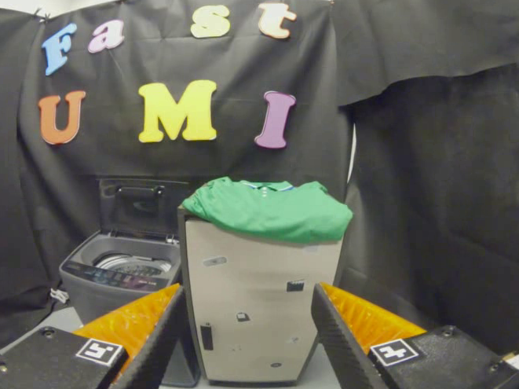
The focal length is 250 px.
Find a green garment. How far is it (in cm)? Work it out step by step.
Pixel: (272, 211)
Opposite edges: (183, 206), (351, 215)
Size in the image = √((351 - 183)² + (215 - 206)²) = 168 px
True size ≈ 36.1 cm
Distance = focal length × true size / size in the image = 250 × 36.1 / 168 = 53.7 cm
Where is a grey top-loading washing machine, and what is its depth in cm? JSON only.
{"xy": [122, 266], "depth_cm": 71.1}
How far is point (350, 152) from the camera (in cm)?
105.7
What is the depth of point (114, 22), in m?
0.862
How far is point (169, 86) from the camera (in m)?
0.994
